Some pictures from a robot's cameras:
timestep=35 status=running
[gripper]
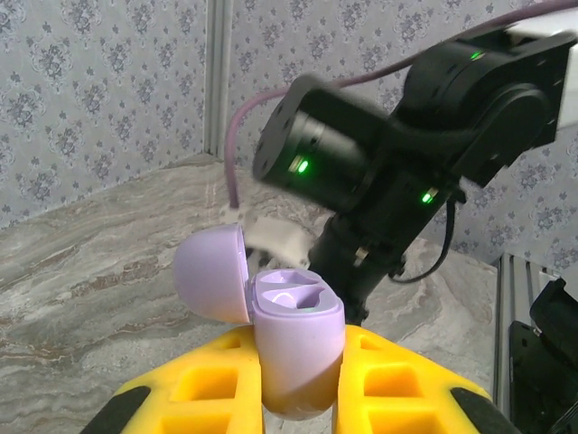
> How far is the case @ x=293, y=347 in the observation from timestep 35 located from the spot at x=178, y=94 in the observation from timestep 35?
~82.3cm
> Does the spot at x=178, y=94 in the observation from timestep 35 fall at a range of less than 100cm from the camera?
Yes
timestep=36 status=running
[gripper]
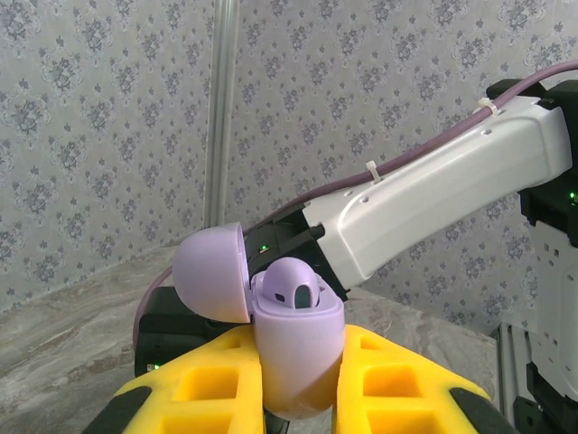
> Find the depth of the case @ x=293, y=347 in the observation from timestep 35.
~7.1cm
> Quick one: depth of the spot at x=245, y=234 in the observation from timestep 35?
~26.9cm
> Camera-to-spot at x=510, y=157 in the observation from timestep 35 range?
~19.6cm
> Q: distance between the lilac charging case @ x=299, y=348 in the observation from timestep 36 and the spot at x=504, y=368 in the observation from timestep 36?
~66.2cm
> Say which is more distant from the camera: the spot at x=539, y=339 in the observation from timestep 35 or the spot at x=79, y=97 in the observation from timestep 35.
The spot at x=79, y=97 in the observation from timestep 35
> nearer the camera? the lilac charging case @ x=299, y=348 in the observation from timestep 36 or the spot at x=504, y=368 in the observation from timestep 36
The lilac charging case @ x=299, y=348 in the observation from timestep 36
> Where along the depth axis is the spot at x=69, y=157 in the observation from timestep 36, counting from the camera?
~60.4cm
